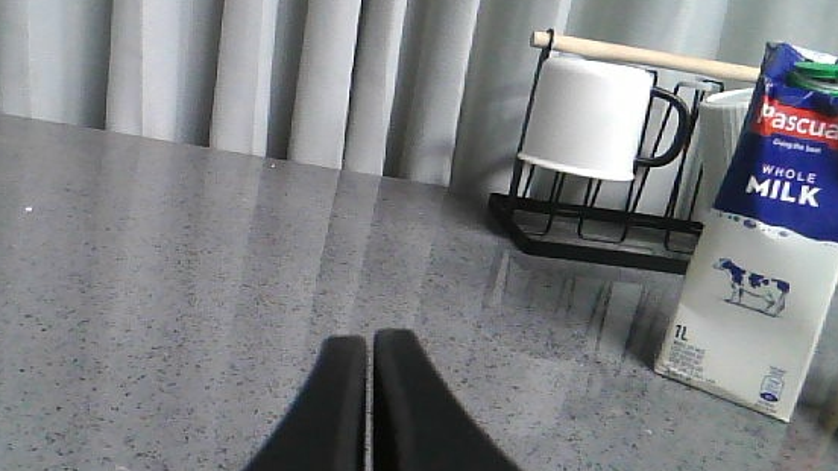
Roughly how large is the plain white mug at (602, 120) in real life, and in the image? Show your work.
Physical span: about 12.8 cm
Edge pixels: (532, 106), (685, 137)
Span in pixels = sqrt((685 - 532)^2 + (137 - 106)^2) = 156 px
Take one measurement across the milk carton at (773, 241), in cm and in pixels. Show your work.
Physical span: about 19.9 cm
Edge pixels: (721, 396), (835, 59)
Span in pixels = sqrt((835 - 721)^2 + (396 - 59)^2) = 356 px
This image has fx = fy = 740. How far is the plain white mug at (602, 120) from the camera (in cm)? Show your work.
Depth = focal length * physical span / span in pixels = 740 * 12.8 / 156 = 60.7 cm
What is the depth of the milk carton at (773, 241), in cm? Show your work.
Depth = focal length * physical span / span in pixels = 740 * 19.9 / 356 = 41.4 cm
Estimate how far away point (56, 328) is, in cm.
38.5
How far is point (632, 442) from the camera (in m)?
0.380
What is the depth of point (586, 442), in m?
0.373
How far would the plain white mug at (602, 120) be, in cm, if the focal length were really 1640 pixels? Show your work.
Depth = focal length * physical span / span in pixels = 1640 * 12.8 / 156 = 134.6 cm
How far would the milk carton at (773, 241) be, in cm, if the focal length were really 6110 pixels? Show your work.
Depth = focal length * physical span / span in pixels = 6110 * 19.9 / 356 = 341.5 cm
